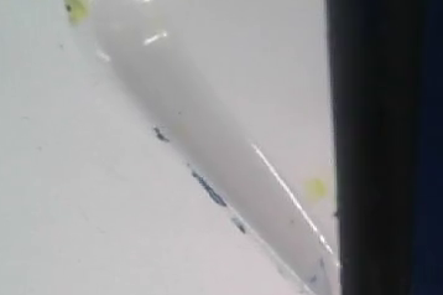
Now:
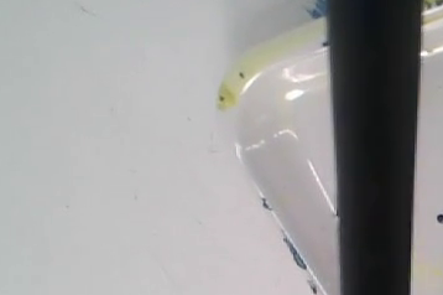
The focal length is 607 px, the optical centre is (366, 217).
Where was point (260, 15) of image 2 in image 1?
out of view
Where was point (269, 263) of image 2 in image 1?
[197, 206]
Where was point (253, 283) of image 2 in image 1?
[188, 231]
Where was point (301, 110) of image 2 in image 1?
[167, 15]
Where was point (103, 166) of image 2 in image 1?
out of view
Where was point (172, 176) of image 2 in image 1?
[69, 120]
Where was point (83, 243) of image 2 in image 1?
[11, 209]
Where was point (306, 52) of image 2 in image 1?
out of view
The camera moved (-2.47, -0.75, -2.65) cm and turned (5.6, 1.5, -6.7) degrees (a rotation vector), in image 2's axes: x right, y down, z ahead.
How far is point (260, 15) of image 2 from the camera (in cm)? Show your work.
Same point in image 1: out of view, so can't triangulate
Depth by eye: about 15.9 cm
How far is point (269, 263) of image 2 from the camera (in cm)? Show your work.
Same point in image 1: (197, 206)
Lens distortion: small
Without the rotation = (197, 206) rotated by (-5.6, -1.5, 6.7) degrees = (179, 245)
Parallax in x = 179 - 269 = -90 px
Pixels from centre = 179 - 366 = -187 px
Depth = (focal length * move right - pixels from centre * move ahead) / parallax = (607 * (-2.47) - (-187) * (-2.65)) / (-90) = (-1499.29 - 495.55) / (-90) = -1994.84 / (-90) = 22.2 cm
